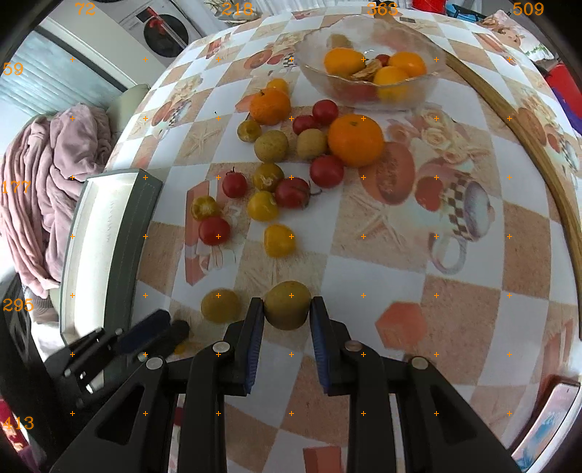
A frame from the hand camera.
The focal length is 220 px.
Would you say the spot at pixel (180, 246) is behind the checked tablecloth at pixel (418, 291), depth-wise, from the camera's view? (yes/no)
Yes.

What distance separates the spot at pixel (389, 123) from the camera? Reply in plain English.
In this image, the depth of the spot at pixel (389, 123) is roughly 14.6 cm.

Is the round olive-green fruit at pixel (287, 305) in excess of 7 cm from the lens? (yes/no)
Yes.

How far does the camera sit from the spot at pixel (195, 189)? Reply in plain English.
The estimated depth of the spot at pixel (195, 189) from the camera is 19.9 cm.

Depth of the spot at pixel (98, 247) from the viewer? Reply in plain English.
Looking through the camera, the spot at pixel (98, 247) is about 24.6 cm away.

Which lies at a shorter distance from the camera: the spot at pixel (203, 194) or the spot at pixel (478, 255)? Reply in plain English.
Depth-wise, of the spot at pixel (203, 194) and the spot at pixel (478, 255), the nearer is the spot at pixel (478, 255).

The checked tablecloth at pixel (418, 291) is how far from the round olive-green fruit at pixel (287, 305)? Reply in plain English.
Straight-line distance, the round olive-green fruit at pixel (287, 305) to the checked tablecloth at pixel (418, 291): 8.1 cm.

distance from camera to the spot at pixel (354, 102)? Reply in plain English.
The estimated depth of the spot at pixel (354, 102) from the camera is 14.0 cm.

